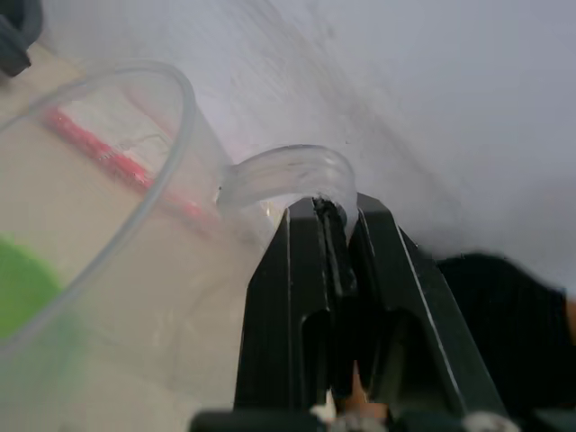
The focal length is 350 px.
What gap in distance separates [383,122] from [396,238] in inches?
21.03

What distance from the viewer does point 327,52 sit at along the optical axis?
0.485 m

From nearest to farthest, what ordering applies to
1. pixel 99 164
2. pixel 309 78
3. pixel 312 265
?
pixel 312 265 < pixel 99 164 < pixel 309 78

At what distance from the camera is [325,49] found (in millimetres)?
483

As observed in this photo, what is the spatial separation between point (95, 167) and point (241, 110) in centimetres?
24.3

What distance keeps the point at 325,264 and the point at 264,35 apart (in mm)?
478

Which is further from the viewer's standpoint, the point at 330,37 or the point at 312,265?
the point at 330,37

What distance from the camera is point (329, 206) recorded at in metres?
0.079

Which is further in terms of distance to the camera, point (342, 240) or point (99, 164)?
point (99, 164)

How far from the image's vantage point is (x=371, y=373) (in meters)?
0.064

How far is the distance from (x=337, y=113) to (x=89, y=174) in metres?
0.364

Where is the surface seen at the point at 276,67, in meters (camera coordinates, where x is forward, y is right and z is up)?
(0.504, -0.016, 0.209)

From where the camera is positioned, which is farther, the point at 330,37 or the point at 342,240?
the point at 330,37

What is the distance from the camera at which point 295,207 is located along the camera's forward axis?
7.5 centimetres

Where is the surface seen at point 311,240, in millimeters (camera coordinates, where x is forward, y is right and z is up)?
(68, 5, -5)

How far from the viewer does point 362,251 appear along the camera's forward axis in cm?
6.7

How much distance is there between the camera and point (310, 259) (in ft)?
0.212

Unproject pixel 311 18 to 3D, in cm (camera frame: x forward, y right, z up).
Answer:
(45.3, 3.1, 25.3)

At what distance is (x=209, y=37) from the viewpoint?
0.468 metres

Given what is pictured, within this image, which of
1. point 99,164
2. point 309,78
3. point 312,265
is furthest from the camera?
point 309,78

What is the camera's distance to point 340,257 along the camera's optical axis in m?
0.067

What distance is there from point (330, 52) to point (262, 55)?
95mm

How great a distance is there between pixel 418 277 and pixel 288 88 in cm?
50.5
